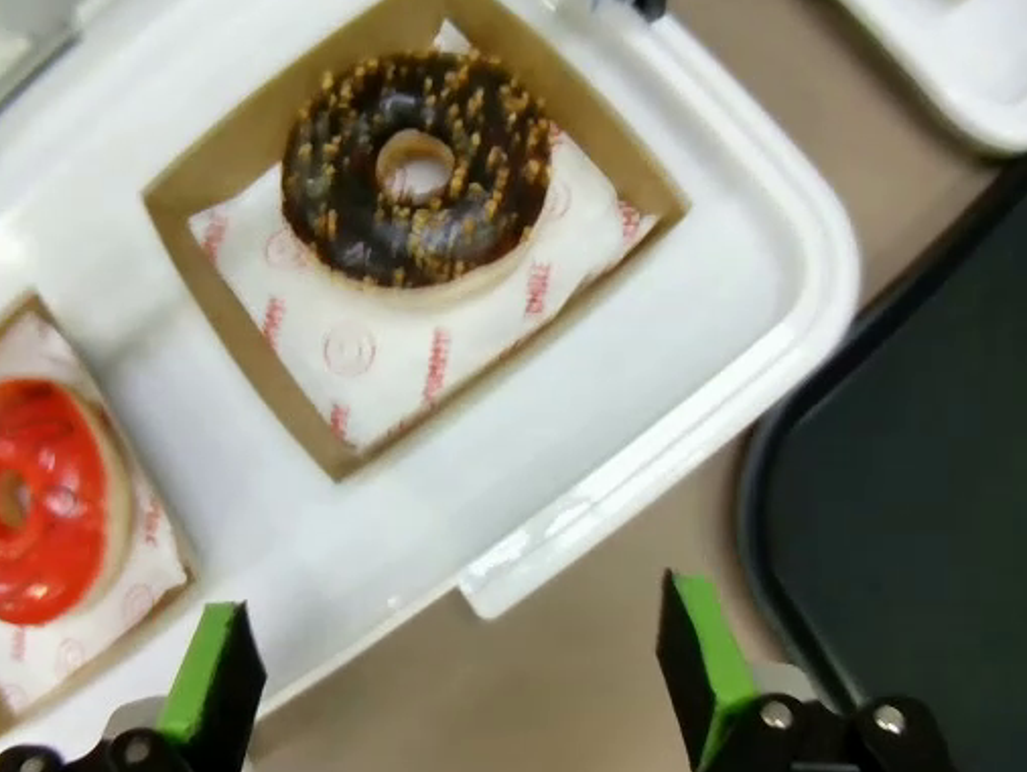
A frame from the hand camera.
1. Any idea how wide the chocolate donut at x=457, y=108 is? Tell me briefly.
To fit around the chocolate donut at x=457, y=108, the fingers should spread 3 in.
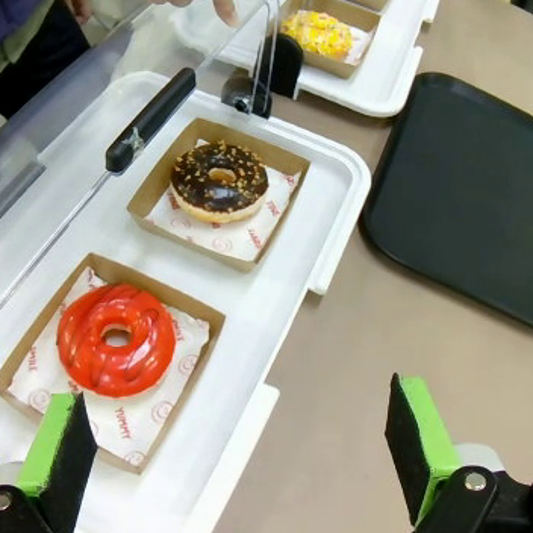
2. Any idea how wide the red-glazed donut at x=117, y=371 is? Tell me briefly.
To fit around the red-glazed donut at x=117, y=371, the fingers should spread 4 in.
